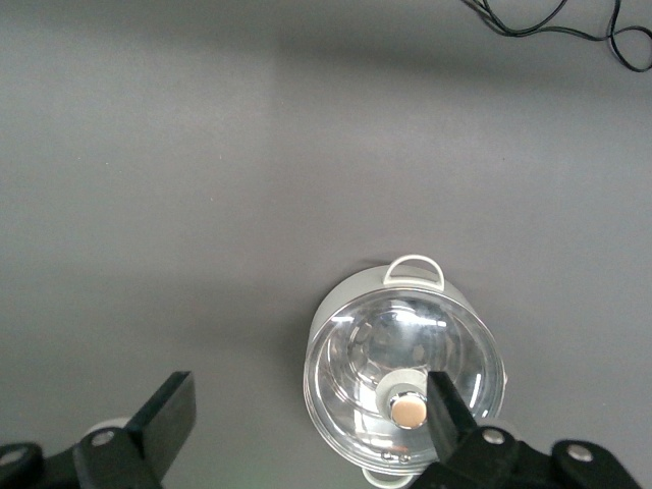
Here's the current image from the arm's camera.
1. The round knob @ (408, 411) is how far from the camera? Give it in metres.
0.412
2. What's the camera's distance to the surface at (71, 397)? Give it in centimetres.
63.4
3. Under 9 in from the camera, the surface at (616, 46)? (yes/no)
no
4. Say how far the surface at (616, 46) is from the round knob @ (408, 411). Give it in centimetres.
55.1
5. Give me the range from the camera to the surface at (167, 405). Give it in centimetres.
12.6
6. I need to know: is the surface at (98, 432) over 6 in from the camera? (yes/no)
no
